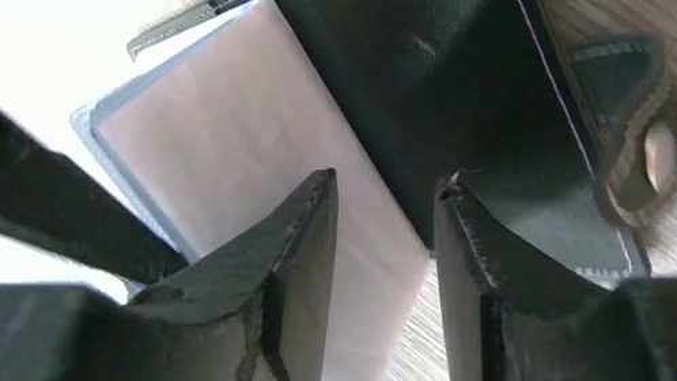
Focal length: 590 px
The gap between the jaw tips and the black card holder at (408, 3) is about 0.046 m.
